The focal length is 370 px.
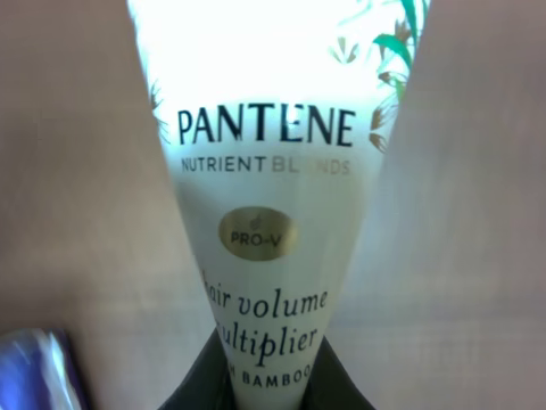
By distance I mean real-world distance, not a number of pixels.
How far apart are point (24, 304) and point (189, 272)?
114 mm

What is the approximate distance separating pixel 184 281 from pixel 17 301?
11.5 cm

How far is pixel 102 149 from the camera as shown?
0.257 m

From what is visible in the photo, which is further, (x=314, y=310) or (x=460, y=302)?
(x=460, y=302)

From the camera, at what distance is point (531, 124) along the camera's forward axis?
25.0cm

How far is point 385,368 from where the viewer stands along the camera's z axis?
0.234m

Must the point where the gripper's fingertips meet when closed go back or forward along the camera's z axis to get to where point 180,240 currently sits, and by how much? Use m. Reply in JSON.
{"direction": "forward", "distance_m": 0.152}

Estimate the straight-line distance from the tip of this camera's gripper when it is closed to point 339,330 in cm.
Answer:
15.6

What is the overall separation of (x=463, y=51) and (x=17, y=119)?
1.054 ft

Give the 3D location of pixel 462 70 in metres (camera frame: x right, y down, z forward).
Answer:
(0.132, -0.094, 0.256)

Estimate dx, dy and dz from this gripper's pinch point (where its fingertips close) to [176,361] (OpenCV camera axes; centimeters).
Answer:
(-6.1, 6.7, 14.2)

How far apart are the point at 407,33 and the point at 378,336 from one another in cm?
21.1

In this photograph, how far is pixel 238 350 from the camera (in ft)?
0.214

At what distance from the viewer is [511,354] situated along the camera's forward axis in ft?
0.763

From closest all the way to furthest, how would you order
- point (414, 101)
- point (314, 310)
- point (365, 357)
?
point (314, 310), point (365, 357), point (414, 101)

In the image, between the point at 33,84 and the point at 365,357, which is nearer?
the point at 365,357

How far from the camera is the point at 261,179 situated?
59mm

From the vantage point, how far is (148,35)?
6.6 centimetres

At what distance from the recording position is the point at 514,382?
9.07 inches

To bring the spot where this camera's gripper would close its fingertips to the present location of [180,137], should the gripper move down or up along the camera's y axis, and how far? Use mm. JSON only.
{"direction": "up", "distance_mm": 46}

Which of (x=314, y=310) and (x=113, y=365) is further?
(x=113, y=365)

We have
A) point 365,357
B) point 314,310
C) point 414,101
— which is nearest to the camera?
point 314,310

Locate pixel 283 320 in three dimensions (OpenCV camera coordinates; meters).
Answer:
(0.002, 0.020, 0.063)

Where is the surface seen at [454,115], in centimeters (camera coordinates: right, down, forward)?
(12.4, -6.1, 25.3)

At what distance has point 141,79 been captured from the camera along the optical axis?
0.861ft

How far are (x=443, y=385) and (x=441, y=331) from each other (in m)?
0.033

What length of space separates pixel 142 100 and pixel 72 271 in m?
0.127
